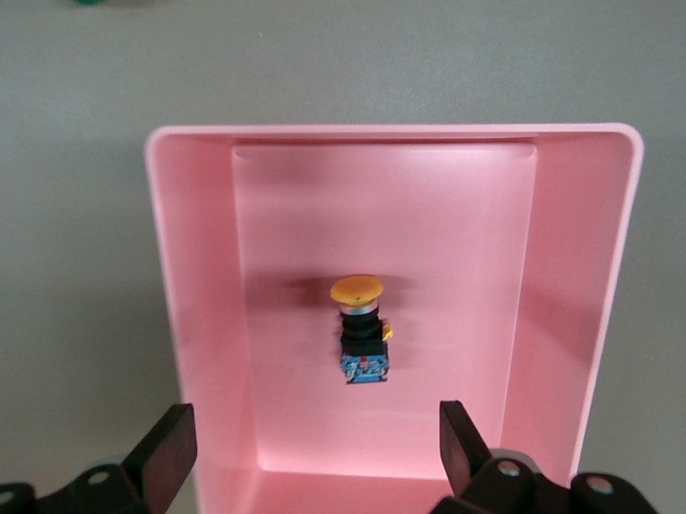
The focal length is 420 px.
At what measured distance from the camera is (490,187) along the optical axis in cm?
29.7

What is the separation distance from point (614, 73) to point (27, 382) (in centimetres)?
53.5

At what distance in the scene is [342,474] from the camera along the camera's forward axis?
0.385 m

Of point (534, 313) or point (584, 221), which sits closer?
point (584, 221)

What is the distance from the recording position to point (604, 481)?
0.095 m

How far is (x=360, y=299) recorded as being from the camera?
0.294 metres

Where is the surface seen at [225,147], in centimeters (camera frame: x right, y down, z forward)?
(-8.4, -7.9, 29.2)

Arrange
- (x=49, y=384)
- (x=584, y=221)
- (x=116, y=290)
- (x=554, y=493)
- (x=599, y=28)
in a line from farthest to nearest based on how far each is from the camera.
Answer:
1. (x=49, y=384)
2. (x=116, y=290)
3. (x=599, y=28)
4. (x=584, y=221)
5. (x=554, y=493)

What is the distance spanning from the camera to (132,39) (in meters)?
0.283

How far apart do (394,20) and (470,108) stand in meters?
0.076

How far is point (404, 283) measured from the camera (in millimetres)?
324

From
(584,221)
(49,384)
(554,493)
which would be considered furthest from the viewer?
(49,384)

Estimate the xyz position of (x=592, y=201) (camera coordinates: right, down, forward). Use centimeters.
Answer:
(13.6, -3.1, 22.7)

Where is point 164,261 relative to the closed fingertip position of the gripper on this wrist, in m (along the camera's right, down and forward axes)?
(-0.091, -0.058, 0.068)

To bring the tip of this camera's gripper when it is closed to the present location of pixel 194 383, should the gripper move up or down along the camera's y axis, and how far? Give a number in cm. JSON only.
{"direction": "down", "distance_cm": 2.1}

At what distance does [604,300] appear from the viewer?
8.55 inches

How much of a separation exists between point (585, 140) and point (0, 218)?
0.422 meters

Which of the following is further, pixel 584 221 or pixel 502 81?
pixel 502 81

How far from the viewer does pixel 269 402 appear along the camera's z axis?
36.5 centimetres

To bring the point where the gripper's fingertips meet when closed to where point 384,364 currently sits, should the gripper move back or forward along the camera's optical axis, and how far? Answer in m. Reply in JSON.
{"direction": "forward", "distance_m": 0.152}

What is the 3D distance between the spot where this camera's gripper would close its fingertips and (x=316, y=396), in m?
0.207

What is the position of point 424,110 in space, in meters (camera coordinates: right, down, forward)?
(0.055, -0.102, 0.285)

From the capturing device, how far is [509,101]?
0.280m

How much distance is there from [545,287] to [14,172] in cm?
40.2

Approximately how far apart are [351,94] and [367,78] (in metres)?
0.015

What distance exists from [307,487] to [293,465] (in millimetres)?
23

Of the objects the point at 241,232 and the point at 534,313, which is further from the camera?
the point at 241,232
